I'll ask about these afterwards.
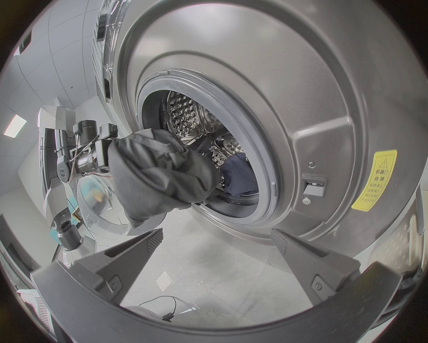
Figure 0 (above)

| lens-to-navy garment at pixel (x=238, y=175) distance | 313 mm |
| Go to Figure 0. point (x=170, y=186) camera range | 167 mm |
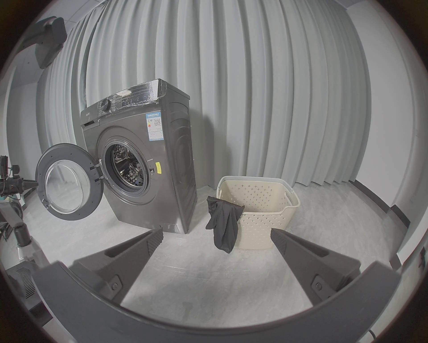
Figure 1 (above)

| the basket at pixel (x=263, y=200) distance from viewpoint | 710 mm |
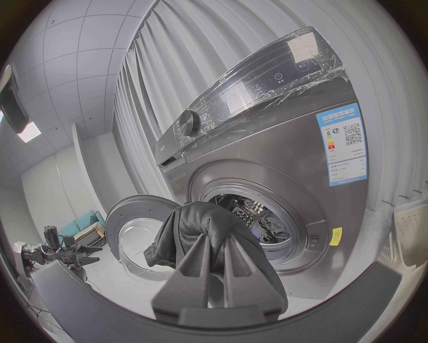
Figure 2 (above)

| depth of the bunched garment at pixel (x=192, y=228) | 86 mm |
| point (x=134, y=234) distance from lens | 376 mm |
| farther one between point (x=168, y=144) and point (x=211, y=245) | point (x=168, y=144) |
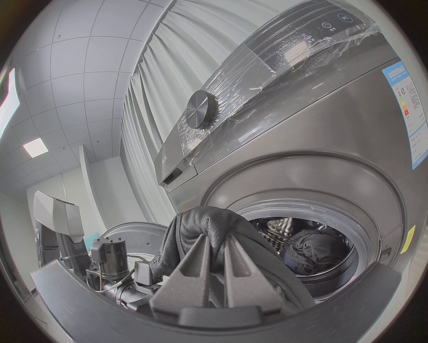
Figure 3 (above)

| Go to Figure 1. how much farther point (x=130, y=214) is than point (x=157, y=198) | 97 mm |
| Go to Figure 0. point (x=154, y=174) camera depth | 160 mm |
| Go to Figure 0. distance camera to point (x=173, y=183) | 170 mm |
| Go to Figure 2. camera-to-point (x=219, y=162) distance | 270 mm |
